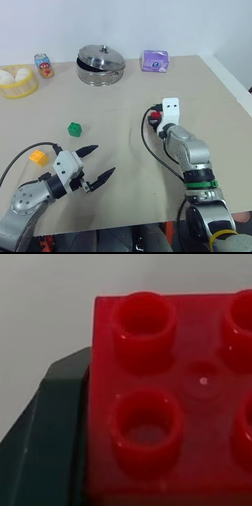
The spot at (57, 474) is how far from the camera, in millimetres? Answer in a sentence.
In this image, the depth of the spot at (57, 474) is roughly 62mm.
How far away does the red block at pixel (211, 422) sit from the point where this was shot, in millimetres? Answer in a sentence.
Relative to the camera, the red block at pixel (211, 422) sits at a depth of 68mm.
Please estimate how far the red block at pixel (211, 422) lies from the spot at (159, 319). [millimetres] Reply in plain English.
Straight-line distance, the red block at pixel (211, 422) to the spot at (159, 319): 17mm.
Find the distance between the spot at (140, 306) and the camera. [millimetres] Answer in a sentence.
The distance from the camera to the spot at (140, 306) comes out to 74mm.
